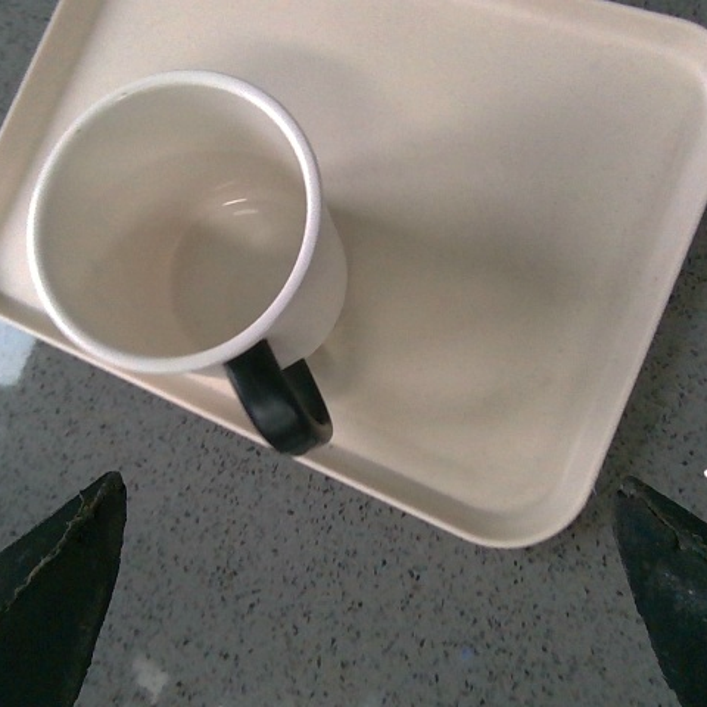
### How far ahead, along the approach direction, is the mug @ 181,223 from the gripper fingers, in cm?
17.5 cm.

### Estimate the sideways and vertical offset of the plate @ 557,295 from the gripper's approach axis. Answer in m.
Right: 0.088 m, down: 0.027 m.

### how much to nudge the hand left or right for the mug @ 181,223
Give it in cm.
Left: 6.9 cm.

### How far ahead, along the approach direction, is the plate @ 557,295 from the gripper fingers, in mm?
145 mm.

